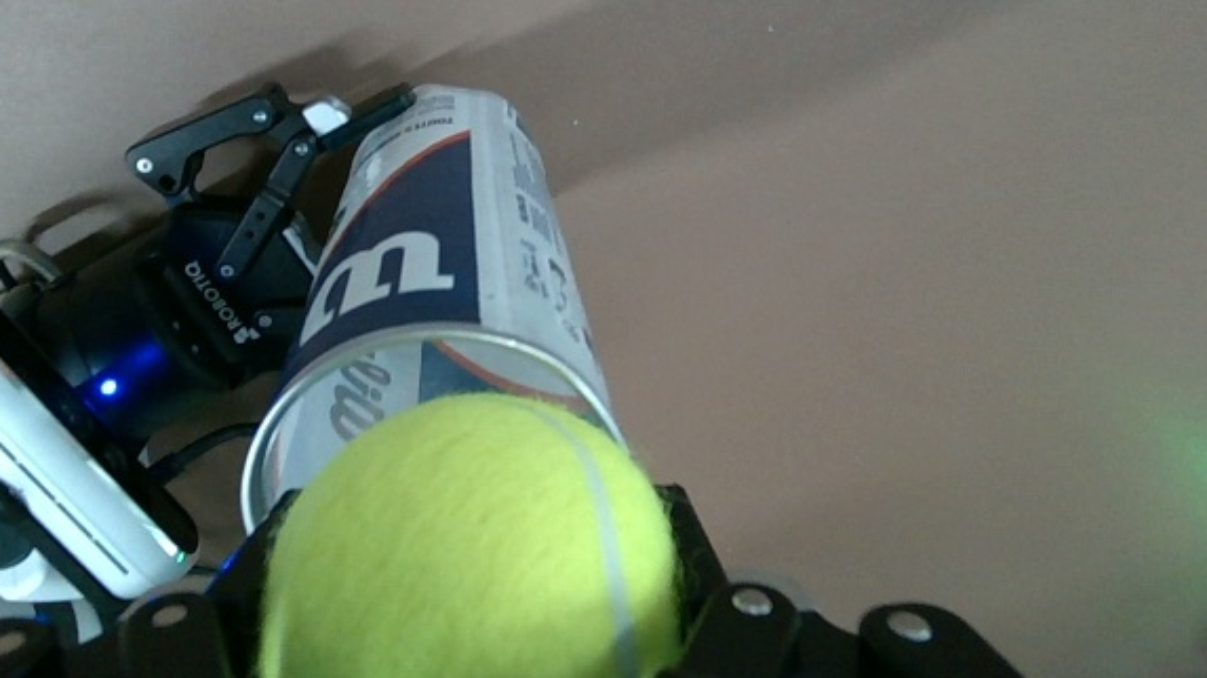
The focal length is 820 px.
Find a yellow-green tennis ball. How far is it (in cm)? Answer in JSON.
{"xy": [475, 563], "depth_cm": 10.6}
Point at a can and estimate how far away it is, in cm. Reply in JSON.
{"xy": [445, 291], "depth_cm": 16.4}
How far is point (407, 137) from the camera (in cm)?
26.3
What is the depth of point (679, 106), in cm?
34.5
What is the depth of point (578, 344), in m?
0.171
